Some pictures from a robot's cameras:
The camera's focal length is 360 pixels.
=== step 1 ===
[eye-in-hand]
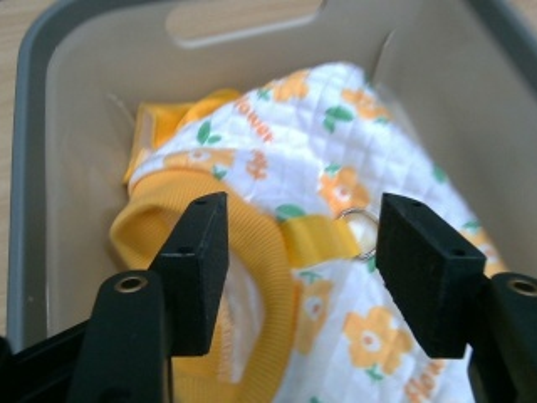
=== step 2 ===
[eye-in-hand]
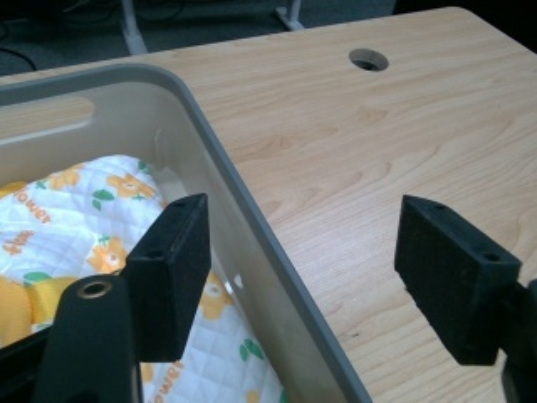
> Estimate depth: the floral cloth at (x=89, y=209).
about 22.3 centimeters
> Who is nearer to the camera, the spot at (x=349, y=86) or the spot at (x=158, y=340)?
the spot at (x=158, y=340)
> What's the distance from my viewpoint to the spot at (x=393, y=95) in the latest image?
about 40.0 centimeters
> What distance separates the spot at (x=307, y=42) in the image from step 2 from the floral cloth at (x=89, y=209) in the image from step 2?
about 33.5 centimeters
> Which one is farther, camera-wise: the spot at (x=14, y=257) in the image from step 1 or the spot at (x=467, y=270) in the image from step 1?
the spot at (x=14, y=257) in the image from step 1
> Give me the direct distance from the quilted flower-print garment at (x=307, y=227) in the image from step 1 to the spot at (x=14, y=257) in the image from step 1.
about 9.7 centimeters
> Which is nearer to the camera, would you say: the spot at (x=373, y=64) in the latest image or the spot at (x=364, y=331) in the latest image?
the spot at (x=364, y=331) in the latest image
